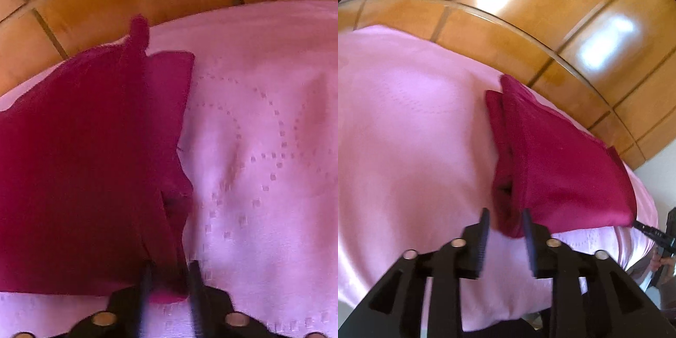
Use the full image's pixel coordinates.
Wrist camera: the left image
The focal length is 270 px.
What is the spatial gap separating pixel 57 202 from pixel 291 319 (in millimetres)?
160

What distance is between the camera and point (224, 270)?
13.9 centimetres

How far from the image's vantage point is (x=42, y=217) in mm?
167

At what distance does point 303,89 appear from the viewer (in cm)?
20.4

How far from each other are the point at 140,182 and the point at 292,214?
92 millimetres

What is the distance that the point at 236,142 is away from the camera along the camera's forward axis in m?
0.189

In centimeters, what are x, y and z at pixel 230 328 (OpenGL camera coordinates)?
(2.0, -4.9, -7.1)

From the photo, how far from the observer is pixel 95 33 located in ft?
1.598

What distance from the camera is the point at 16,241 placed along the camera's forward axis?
0.168 m

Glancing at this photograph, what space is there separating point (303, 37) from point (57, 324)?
0.384 meters

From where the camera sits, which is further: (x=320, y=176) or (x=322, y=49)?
(x=322, y=49)

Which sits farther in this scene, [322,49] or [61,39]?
[61,39]

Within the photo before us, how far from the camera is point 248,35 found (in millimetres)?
302

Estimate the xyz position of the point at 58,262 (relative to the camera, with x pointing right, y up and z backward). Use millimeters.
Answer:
(-72, -59, -154)

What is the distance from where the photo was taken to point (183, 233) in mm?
159

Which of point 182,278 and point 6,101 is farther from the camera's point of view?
point 6,101

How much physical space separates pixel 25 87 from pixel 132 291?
56.2cm
